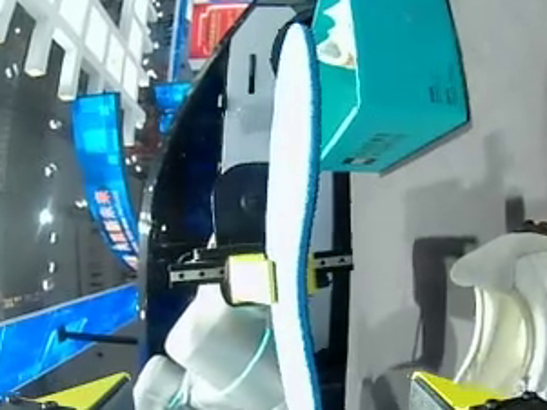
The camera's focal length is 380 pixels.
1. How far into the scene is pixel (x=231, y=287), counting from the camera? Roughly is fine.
around 0.2 m
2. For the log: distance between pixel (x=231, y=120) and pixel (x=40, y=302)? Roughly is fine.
around 5.1 m
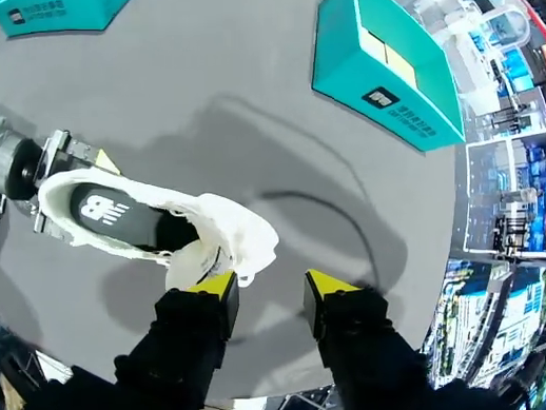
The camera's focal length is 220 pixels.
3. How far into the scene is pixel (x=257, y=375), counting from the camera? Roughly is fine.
around 0.3 m
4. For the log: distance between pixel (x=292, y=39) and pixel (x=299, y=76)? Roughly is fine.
around 0.1 m
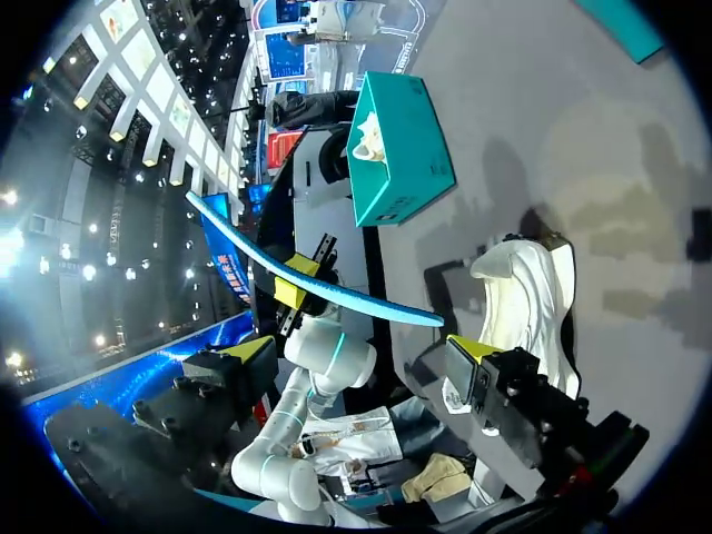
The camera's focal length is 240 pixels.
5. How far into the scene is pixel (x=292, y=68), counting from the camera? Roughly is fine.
around 5.3 m
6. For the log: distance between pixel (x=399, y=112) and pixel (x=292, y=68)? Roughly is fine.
around 7.7 m
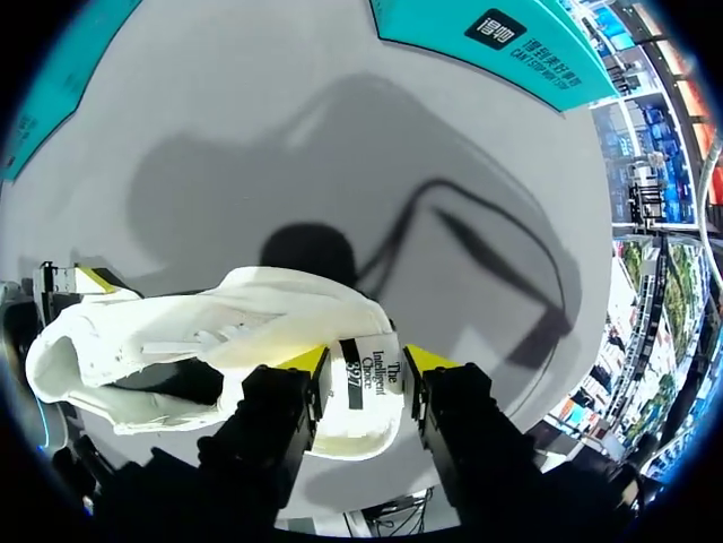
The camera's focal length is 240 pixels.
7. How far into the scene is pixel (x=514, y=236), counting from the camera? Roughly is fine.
around 0.2 m
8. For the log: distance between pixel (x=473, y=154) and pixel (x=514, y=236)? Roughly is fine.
around 0.1 m
